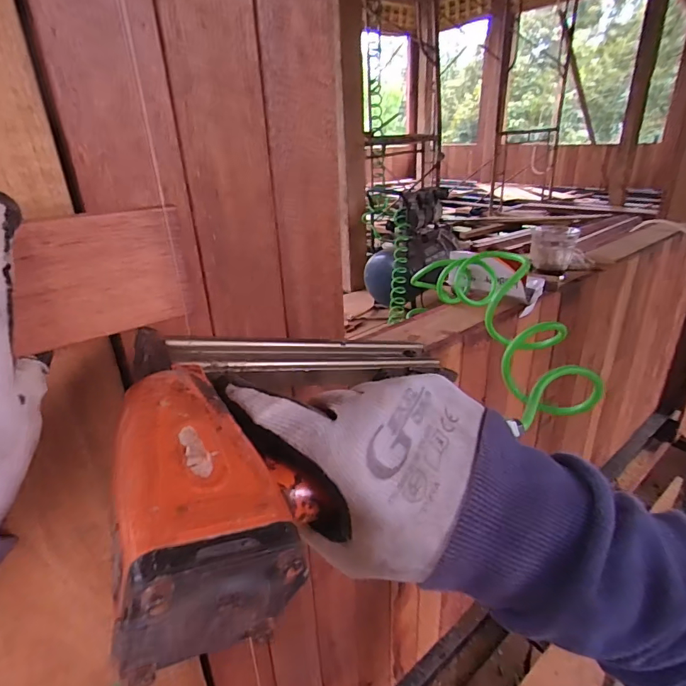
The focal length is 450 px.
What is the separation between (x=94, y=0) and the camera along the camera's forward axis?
244mm

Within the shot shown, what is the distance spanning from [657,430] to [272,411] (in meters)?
1.746

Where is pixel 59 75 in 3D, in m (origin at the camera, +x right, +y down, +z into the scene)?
(-0.154, -0.146, 0.243)

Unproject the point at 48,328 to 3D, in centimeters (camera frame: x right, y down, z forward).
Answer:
(-14.8, -0.7, 22.5)

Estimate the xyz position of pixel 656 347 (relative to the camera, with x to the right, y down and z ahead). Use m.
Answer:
(0.804, 0.012, 1.147)

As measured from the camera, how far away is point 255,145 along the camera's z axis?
32.6 cm

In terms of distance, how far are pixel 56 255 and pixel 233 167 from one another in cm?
14.3

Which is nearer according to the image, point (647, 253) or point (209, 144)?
point (209, 144)

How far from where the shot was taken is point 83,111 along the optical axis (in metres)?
0.255

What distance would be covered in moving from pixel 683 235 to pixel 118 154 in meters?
1.222

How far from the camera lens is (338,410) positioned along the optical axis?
204mm

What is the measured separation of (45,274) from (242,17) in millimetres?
211

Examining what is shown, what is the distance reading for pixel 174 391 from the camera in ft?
0.652

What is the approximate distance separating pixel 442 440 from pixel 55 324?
0.199 meters

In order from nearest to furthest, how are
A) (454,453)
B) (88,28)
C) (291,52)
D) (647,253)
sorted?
(454,453) < (88,28) < (291,52) < (647,253)

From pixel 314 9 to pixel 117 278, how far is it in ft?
0.798

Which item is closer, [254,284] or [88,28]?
[88,28]

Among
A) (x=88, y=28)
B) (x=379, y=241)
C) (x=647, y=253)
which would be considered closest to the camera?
(x=88, y=28)

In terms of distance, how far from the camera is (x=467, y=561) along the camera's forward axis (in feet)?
0.597

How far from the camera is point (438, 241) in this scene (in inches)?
96.92

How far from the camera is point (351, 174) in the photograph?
2446 millimetres

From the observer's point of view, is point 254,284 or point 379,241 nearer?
point 254,284

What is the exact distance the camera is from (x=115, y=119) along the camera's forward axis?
0.266 meters
